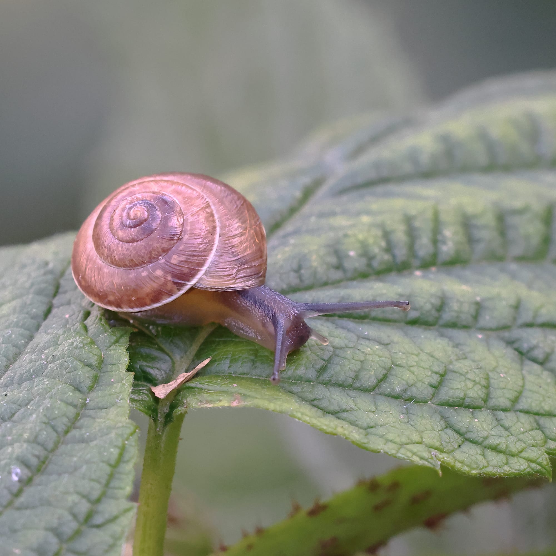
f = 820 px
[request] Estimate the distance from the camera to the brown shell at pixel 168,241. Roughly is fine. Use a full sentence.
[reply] By my estimate, the brown shell at pixel 168,241 is 0.05m from the camera.
